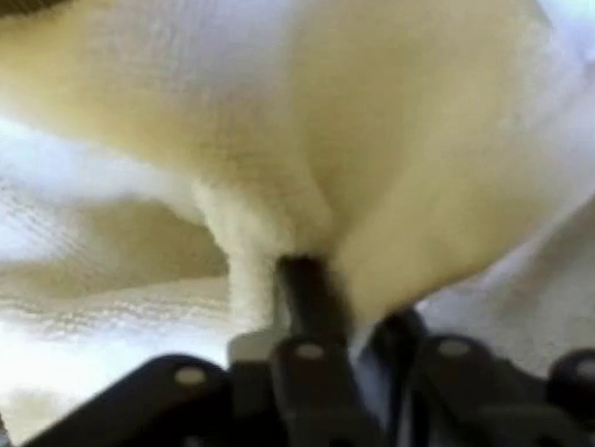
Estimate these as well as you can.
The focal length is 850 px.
I need to know which is nearer the camera, the spot at pixel [292, 241] or the spot at pixel [164, 384]. spot at pixel [164, 384]
Estimate depth: the spot at pixel [407, 161]. In cm, please. 15.5
Estimate the real-world distance between the spot at pixel [558, 68] and the spot at pixel [292, 241]. In cm, please. 5.4
Give me the depth of the spot at pixel [335, 444]. In cm, please. 10.0
Tell me the distance from the viewpoint to the spot at pixel [558, 68]. In cm, please. 14.8
